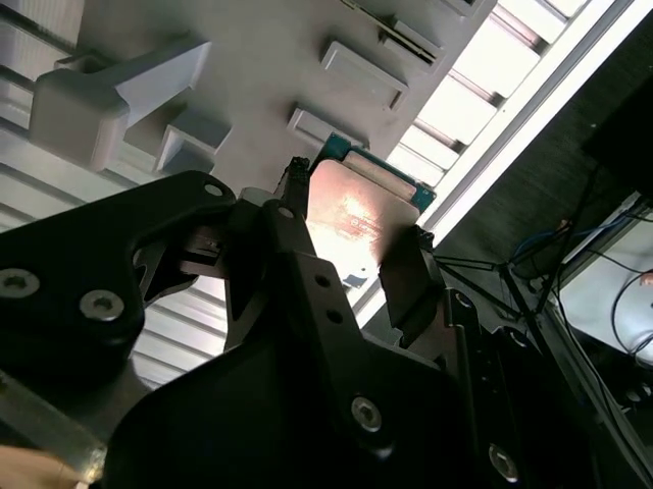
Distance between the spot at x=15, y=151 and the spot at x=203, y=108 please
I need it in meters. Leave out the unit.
0.161
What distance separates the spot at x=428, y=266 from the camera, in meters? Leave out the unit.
0.132
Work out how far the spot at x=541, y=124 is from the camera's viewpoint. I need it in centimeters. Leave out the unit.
28.4
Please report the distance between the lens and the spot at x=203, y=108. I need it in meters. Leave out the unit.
0.281
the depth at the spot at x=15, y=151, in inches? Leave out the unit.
12.3
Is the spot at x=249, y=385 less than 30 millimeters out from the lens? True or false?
false
